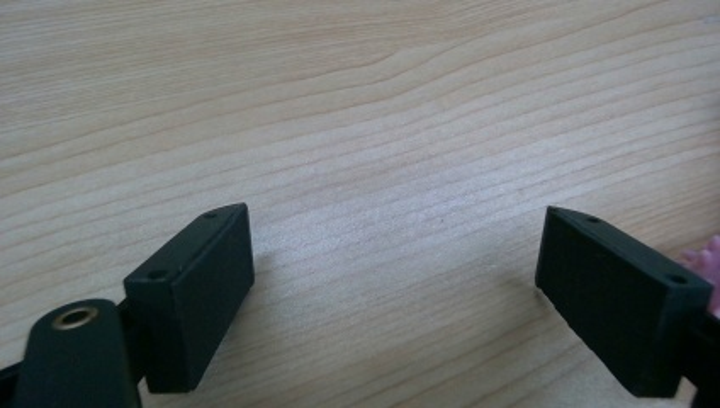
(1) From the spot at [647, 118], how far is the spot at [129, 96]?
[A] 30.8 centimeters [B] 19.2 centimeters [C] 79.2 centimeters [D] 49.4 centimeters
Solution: [B]
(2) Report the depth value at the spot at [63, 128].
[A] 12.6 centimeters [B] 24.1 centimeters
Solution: [A]
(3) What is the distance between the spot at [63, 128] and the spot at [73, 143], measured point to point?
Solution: 0.9 centimeters
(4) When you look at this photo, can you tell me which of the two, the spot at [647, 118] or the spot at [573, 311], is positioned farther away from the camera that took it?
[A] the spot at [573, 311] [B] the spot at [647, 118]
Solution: [B]
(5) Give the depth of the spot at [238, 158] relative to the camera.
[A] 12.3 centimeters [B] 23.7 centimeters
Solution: [A]
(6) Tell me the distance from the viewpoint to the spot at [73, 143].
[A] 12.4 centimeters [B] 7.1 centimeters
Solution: [A]
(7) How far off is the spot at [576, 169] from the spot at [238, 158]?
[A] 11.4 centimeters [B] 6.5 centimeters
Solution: [A]
